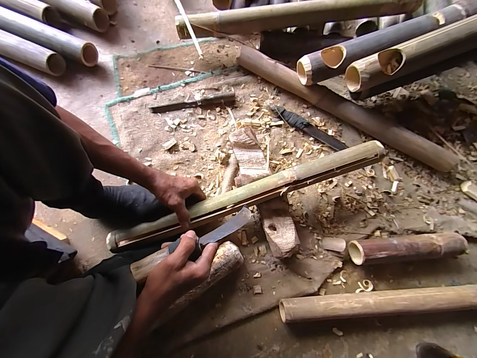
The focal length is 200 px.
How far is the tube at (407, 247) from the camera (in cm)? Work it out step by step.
Opposite edges: (348, 253), (467, 243)
Physical size parallel to the image plane ≈ 29.9 cm
Size in pixels = √((467 − 348)² + (253 − 243)²) = 119 px
Depth = focal length × physical size / size in pixels = 200 × 29.9 / 119 = 50.3 cm
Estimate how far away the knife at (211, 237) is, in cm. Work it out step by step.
Opposite edges: (133, 275), (251, 216)
Physical size parallel to the image plane ≈ 24.2 cm
Size in pixels = √((251 − 133)² + (275 − 216)²) = 132 px
Depth = focal length × physical size / size in pixels = 200 × 24.2 / 132 = 36.7 cm
